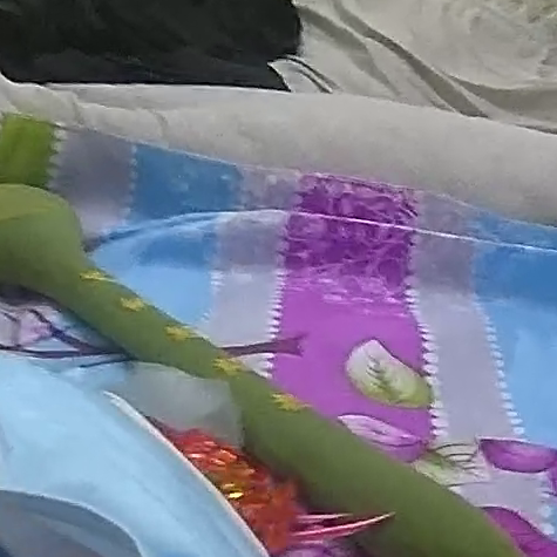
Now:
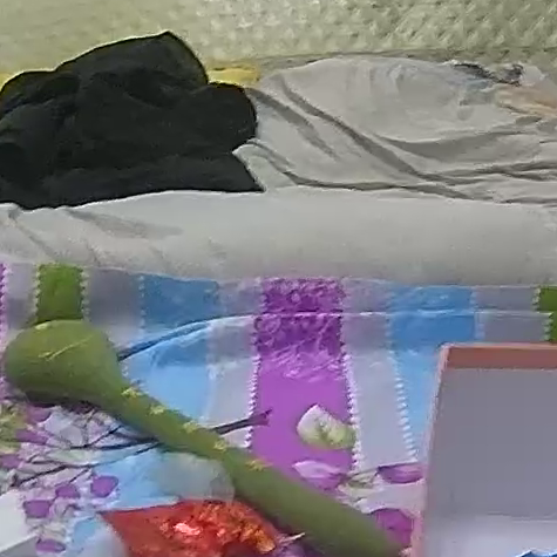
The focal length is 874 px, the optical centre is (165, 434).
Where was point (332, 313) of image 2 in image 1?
[400, 227]
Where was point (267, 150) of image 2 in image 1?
[310, 68]
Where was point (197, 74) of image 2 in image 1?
out of view
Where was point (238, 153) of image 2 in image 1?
[275, 65]
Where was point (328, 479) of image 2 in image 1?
[398, 446]
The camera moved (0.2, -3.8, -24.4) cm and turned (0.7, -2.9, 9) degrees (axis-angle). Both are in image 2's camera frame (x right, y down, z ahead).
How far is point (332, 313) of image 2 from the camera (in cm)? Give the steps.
Match in image 1: (400, 227)
Lens distortion: too large to triangulate
Estimated depth ≈ 78.2 cm
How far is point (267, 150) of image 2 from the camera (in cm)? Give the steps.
Match in image 1: (310, 68)
Lens distortion: too large to triangulate
Estimated depth ≈ 118.4 cm
